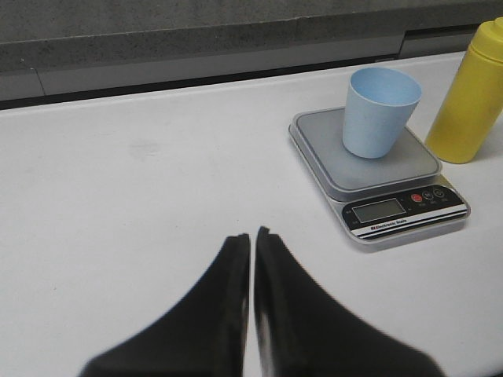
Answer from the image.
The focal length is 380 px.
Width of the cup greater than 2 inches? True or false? True.
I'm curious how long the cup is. I'd say 4.0 inches.
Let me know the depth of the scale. 16.7 inches, roughly.
